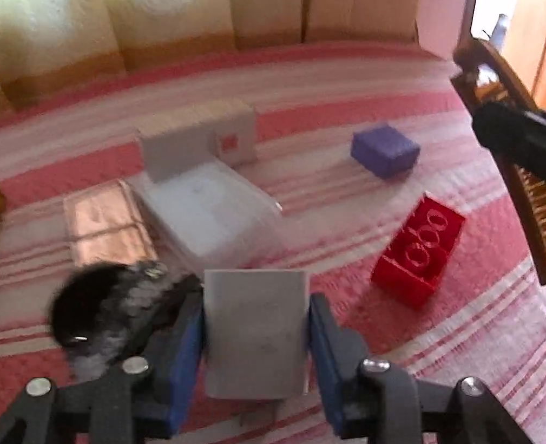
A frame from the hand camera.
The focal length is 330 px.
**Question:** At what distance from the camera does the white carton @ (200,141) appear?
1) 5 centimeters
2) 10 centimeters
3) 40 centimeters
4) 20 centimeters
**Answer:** 4

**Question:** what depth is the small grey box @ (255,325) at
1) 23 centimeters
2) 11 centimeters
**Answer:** 2

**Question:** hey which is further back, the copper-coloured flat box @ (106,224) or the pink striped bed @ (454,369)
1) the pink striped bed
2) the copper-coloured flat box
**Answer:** 2

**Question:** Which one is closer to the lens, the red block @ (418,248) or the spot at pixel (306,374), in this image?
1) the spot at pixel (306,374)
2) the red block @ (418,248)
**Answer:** 1

